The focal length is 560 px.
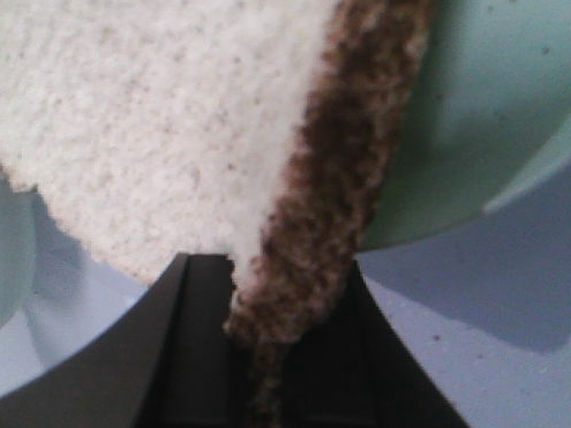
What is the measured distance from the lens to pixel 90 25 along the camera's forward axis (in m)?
0.125

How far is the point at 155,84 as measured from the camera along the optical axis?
11.9cm

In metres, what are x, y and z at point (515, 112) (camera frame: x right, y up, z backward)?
(0.040, 0.018, -0.100)

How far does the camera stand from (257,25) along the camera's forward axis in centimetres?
9.7

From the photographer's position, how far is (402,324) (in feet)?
0.471

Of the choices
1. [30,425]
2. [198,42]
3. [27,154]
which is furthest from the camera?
[27,154]

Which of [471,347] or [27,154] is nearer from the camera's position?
[471,347]

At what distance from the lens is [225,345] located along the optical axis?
88 millimetres

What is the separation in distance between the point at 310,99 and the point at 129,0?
0.204ft

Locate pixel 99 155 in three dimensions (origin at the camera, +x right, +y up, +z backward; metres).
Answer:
(-0.045, 0.014, -0.136)

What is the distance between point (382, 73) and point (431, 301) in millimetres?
75

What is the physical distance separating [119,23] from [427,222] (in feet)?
0.260

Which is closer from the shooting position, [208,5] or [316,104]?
[316,104]

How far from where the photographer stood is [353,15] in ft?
0.236

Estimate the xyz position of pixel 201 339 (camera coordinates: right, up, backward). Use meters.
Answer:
(-0.013, -0.019, -0.089)

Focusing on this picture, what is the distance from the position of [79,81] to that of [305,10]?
0.227ft

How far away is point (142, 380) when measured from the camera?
0.073 meters

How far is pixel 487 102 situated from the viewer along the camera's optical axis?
0.102 meters

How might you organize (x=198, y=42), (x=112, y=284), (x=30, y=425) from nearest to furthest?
1. (x=30, y=425)
2. (x=198, y=42)
3. (x=112, y=284)

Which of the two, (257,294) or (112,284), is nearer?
(257,294)

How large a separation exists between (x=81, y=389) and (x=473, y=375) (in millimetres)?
96

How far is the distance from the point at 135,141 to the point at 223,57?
34 millimetres

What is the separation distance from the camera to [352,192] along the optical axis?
82 millimetres
